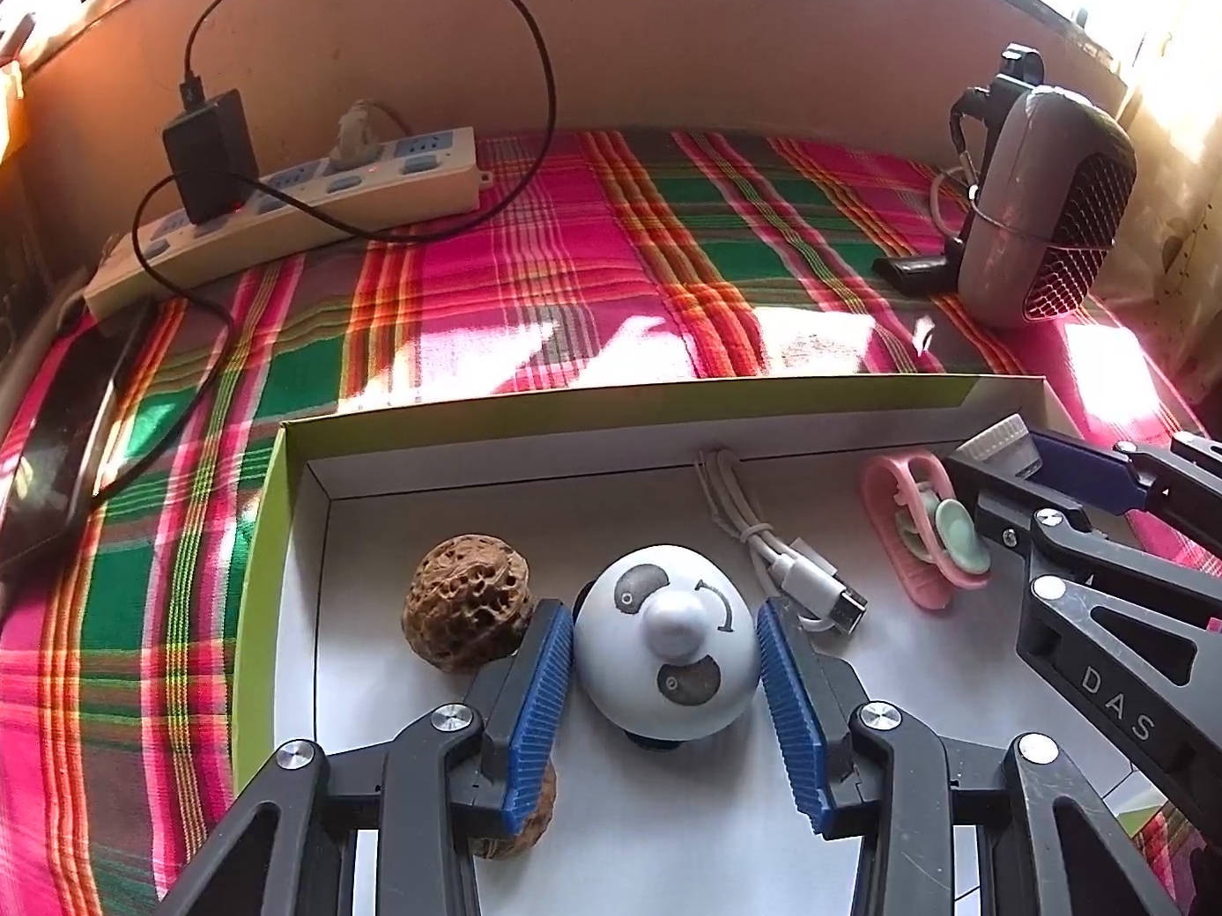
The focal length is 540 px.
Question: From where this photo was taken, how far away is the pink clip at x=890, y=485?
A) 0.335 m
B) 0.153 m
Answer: B

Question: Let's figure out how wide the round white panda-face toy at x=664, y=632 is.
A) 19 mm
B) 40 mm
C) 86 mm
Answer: B

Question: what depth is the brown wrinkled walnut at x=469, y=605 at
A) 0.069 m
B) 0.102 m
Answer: B

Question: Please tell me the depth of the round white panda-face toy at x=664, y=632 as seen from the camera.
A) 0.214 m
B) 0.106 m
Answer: B

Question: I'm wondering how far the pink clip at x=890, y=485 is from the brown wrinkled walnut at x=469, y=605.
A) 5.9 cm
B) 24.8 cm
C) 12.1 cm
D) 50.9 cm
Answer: C

